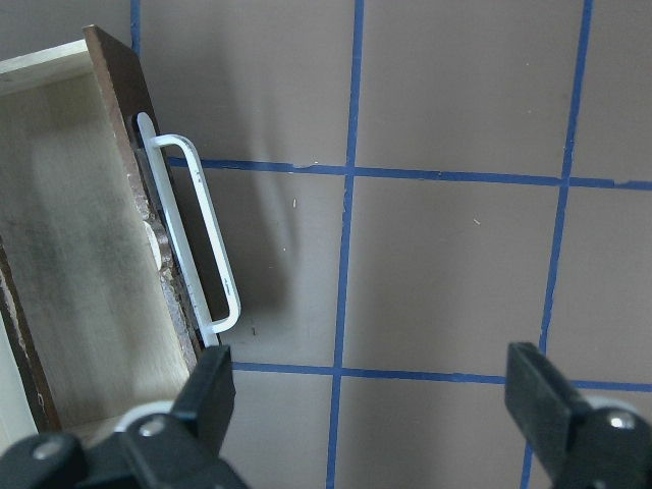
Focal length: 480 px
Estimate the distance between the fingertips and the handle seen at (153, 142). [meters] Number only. 0.281
